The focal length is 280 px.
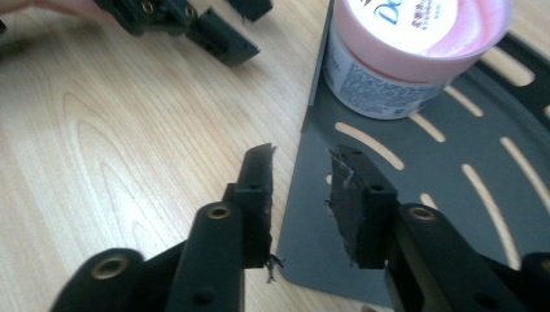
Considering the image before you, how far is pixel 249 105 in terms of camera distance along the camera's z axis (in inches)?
8.39

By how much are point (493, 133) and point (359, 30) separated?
0.14 meters

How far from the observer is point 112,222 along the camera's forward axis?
7.11 inches

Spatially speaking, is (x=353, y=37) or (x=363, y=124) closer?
(x=353, y=37)

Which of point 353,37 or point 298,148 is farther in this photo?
point 298,148

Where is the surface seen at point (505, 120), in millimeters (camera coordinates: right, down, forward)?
(175, -27, 213)

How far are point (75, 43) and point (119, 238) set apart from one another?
16.6 centimetres

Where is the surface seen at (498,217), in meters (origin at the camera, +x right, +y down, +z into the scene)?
(0.150, 0.042, 0.188)

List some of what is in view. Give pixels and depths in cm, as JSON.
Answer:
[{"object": "pink-lidded jar", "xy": [415, 52], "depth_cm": 14.5}]

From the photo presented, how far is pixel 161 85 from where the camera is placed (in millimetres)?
217

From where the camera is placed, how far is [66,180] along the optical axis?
190 mm

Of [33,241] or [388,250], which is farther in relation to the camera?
[33,241]

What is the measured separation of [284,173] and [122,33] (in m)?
0.18

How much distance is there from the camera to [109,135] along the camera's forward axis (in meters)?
0.20

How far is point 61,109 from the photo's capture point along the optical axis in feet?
0.68

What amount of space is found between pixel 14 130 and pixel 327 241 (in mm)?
232

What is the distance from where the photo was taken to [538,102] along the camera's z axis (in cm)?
20.1

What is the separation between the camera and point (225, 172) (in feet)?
0.64
